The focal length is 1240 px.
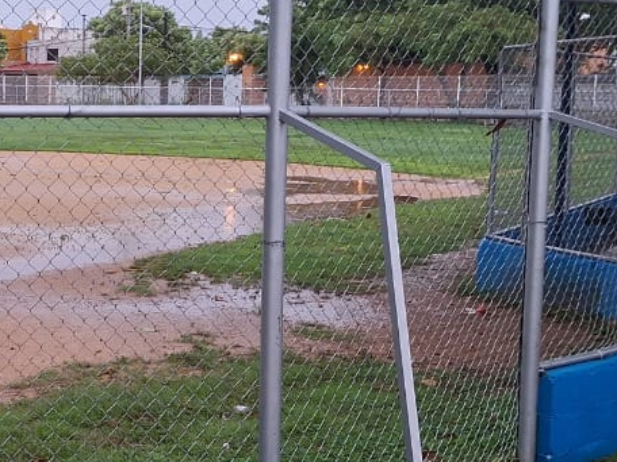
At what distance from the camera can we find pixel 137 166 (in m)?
22.7

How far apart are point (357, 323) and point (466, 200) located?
20.1 ft

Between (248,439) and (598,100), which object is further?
(598,100)

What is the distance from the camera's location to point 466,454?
6.15 metres

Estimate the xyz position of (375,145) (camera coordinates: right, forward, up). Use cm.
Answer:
(33, 646, 44)

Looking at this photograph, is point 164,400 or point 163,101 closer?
point 163,101

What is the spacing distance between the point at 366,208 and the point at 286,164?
1268 cm

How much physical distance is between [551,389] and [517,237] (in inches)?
175

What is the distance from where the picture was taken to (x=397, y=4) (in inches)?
223

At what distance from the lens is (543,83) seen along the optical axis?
5.88 meters

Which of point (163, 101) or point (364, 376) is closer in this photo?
point (163, 101)

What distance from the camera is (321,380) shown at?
7723 millimetres

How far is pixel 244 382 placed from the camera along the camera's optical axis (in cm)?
759

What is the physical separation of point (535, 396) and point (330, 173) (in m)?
15.1

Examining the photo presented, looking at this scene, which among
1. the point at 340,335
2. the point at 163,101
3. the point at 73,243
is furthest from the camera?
the point at 73,243

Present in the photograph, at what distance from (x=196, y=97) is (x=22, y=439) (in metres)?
2.38

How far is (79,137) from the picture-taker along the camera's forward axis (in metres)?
6.44

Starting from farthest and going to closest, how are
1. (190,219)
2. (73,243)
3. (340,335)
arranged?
(190,219)
(73,243)
(340,335)

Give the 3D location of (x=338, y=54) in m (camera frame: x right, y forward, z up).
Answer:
(0.12, 5.24, 0.73)

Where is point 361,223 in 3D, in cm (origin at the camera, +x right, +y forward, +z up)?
(64, 1561, 9)

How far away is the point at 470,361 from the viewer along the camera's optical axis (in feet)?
27.9

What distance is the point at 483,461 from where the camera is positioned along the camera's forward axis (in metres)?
6.11

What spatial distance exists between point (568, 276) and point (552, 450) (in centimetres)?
274
